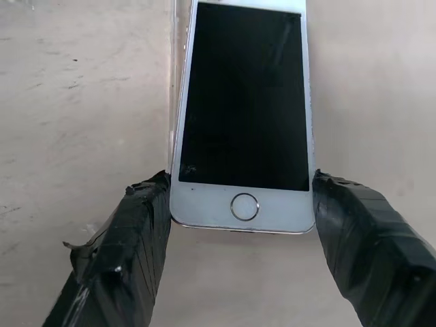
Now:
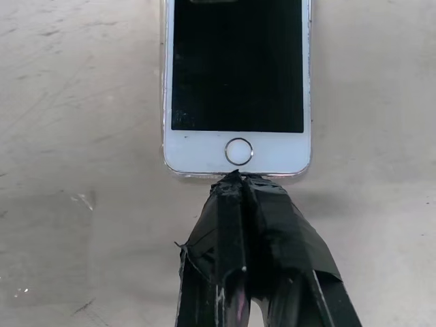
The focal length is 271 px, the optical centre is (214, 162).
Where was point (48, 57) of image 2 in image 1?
[68, 106]
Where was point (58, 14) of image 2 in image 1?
[80, 72]
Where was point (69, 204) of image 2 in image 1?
[78, 236]
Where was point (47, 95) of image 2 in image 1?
[65, 137]
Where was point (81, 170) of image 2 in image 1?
[91, 204]
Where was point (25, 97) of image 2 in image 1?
[45, 139]
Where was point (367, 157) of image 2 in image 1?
hidden
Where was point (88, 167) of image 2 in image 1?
[97, 201]
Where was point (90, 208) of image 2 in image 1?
hidden
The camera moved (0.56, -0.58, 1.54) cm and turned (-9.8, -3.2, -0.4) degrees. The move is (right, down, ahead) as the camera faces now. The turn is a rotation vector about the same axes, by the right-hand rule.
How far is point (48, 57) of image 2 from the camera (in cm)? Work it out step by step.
Same point in image 1: (68, 106)
Lens distortion: small
Without the rotation = (68, 106) rotated by (9.8, 3.2, 0.4) degrees = (81, 57)
Disparity in x = 81 - 48 = 33 px
Pixels from centre = 81 - 214 = -133 px
Depth = (focal length * move right - pixels from centre * move ahead) / disparity = (271 * 0.56 - (-133) * 1.54) / 33 = (151.76 - (-204.82)) / 33 = 356.58 / 33 = 10.8 cm
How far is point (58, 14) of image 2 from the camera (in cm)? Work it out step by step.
Same point in image 1: (80, 72)
Lens distortion: small
Without the rotation = (80, 72) rotated by (9.8, 3.2, 0.4) degrees = (90, 19)
Disparity in x = 90 - 58 = 32 px
Pixels from centre = 90 - 214 = -124 px
Depth = (focal length * move right - pixels from centre * move ahead) / disparity = (271 * 0.56 - (-124) * 1.54) / 32 = (151.76 - (-190.96)) / 32 = 342.72 / 32 = 10.7 cm
